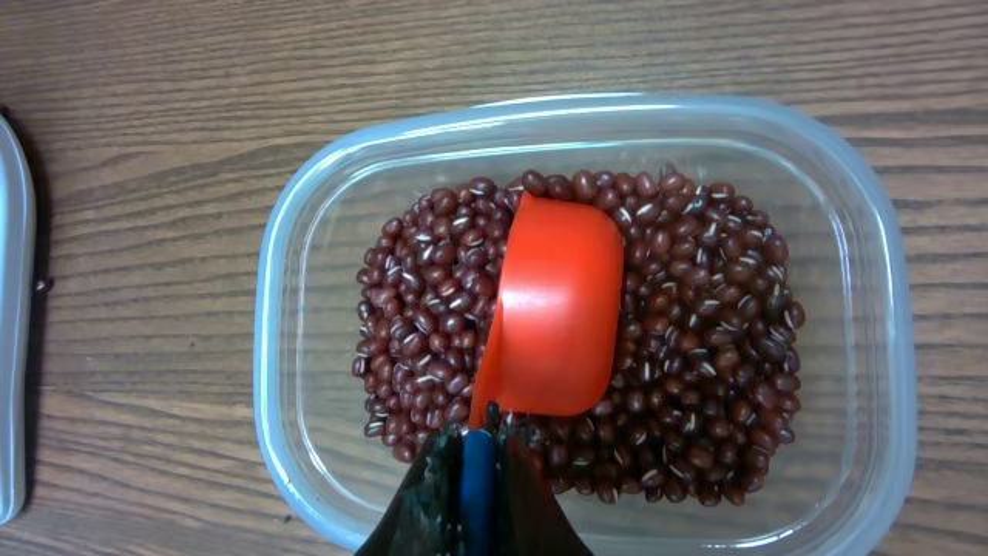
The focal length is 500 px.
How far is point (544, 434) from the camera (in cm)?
14.1
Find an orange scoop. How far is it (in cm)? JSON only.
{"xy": [544, 376], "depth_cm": 12.8}
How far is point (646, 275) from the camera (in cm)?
14.4
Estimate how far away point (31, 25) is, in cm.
27.0
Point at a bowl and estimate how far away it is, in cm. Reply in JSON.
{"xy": [743, 141], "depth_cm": 11.9}
